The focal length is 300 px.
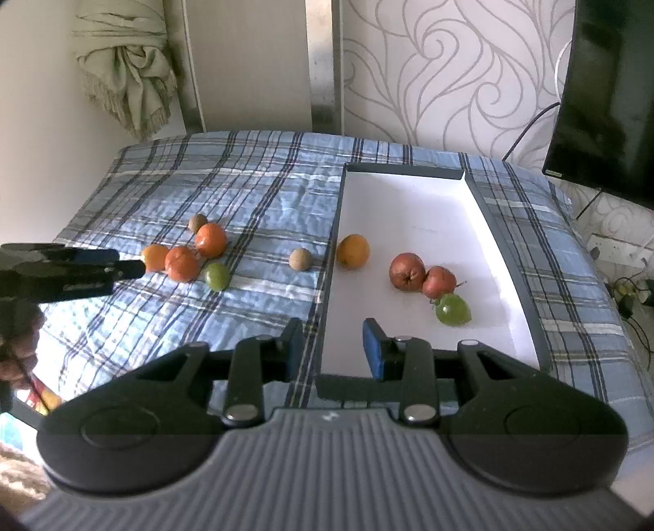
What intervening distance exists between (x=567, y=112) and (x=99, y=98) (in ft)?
3.101

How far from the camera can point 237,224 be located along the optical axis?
1.226 feet

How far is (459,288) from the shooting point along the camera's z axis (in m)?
0.281

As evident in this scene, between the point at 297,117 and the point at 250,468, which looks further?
the point at 297,117

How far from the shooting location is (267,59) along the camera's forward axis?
0.529 meters

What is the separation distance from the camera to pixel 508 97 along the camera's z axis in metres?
0.503

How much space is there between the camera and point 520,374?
0.209ft

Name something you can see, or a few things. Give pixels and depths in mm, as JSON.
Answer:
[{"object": "tray", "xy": [408, 213], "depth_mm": 375}]

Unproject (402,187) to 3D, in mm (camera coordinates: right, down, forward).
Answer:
(97, -88, 405)

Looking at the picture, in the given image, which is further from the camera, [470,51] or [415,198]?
[470,51]

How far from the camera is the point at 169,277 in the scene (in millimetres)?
312

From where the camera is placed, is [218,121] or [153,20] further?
[218,121]

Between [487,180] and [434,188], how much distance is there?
0.121m

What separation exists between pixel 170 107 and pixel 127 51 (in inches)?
8.01

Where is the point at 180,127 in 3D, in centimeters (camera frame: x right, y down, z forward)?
(-38.5, -31.7, 66.3)

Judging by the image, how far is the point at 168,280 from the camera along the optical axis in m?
0.307

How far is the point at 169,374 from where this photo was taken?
67mm

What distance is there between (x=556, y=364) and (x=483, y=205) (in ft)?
0.670
